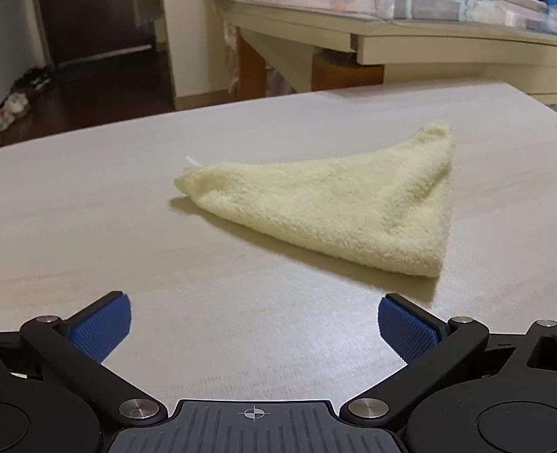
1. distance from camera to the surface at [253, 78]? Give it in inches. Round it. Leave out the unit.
44
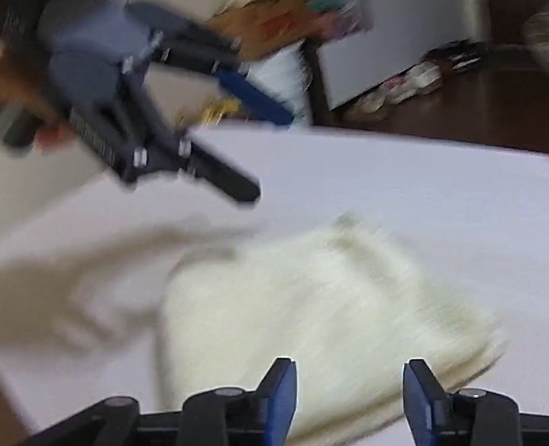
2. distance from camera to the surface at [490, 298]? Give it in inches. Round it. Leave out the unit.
10
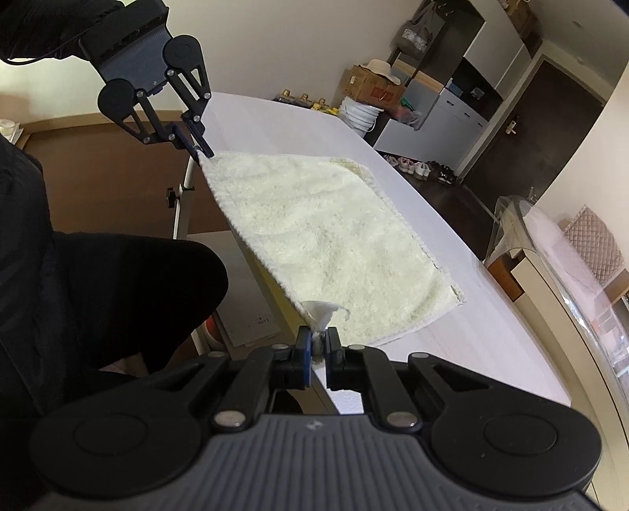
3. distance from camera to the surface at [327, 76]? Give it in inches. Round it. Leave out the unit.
74
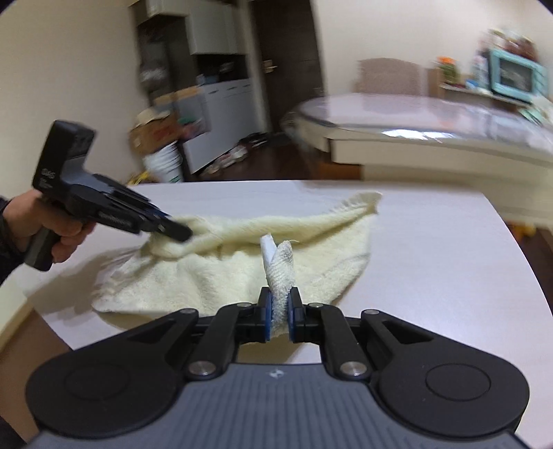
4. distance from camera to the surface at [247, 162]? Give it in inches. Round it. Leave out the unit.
106
